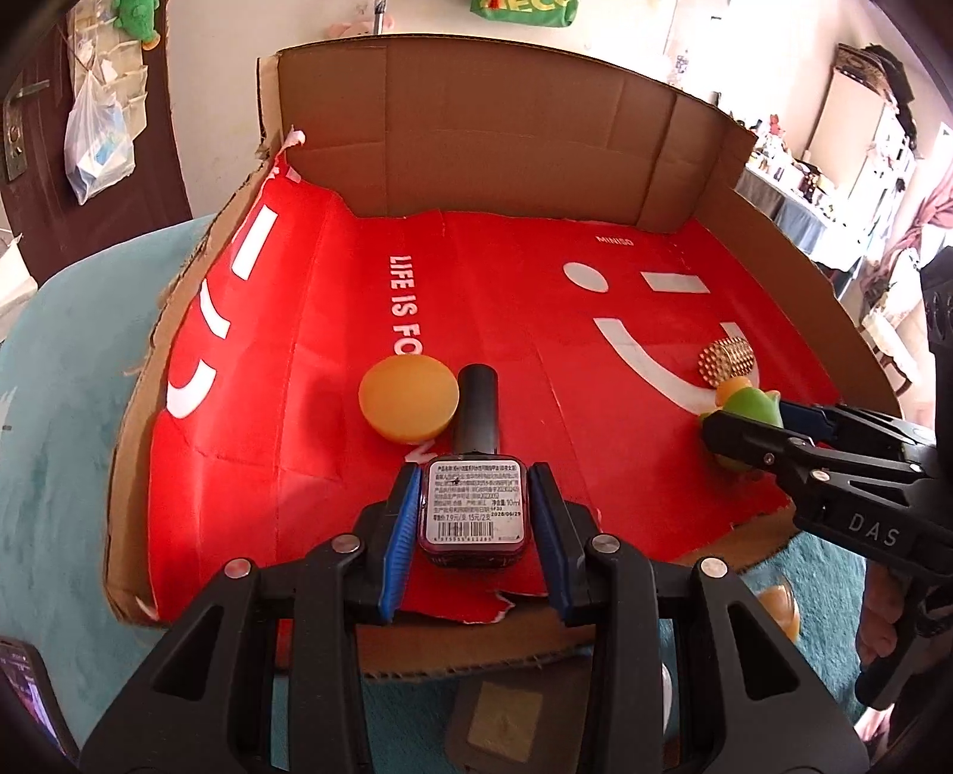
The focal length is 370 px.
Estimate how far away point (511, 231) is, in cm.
25.0
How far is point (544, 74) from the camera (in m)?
0.177
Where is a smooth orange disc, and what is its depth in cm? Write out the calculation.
Position in the image: (408, 396)
Edge pixels: (358, 399), (458, 399)
Apparent span = 458 − 358 = 100 px
Real span ≈ 3.8 cm
Depth = focal length × real span / apparent span = 370 × 3.8 / 100 = 14.1 cm
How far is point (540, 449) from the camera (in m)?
0.146
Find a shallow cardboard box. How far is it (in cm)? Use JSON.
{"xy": [408, 122], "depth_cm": 19.4}
